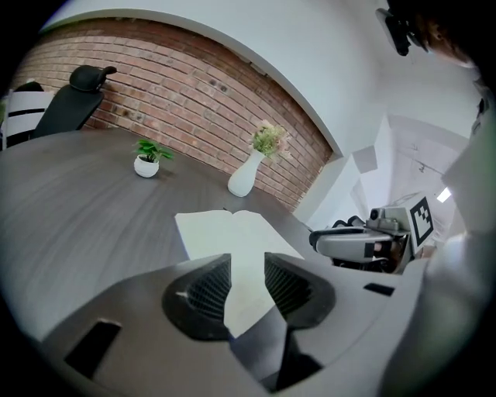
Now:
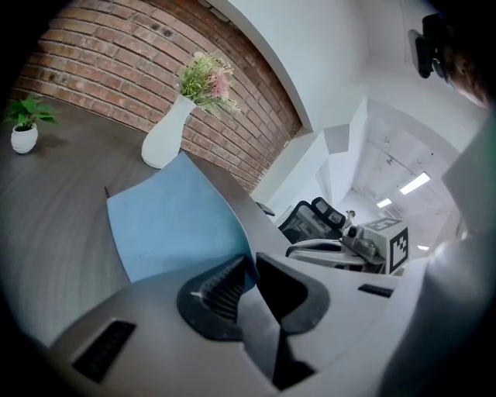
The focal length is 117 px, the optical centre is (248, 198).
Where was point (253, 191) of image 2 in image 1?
[294, 213]
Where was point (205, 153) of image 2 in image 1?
[257, 183]
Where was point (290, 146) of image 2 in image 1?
[324, 170]
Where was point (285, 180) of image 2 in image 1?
[322, 201]
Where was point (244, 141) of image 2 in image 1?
[286, 171]
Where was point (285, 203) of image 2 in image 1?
[323, 223]
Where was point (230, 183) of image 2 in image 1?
[279, 206]
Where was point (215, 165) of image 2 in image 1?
[264, 192]
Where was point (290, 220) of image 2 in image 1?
hidden
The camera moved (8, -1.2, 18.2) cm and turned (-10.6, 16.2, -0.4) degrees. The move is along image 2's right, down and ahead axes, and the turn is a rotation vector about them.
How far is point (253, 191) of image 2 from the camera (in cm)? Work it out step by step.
In image 1: (294, 213)
Lens distortion: small
With the camera's turn undone = (294, 213) rotated by (10.6, -16.2, 0.4) degrees = (259, 191)
Disparity in x = 259 - 253 = 6 px, too small to triangulate
Depth ≈ 108.9 cm
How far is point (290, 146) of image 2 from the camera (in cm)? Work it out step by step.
In image 1: (324, 170)
Lens distortion: too large to triangulate
Depth ≈ 93.8 cm
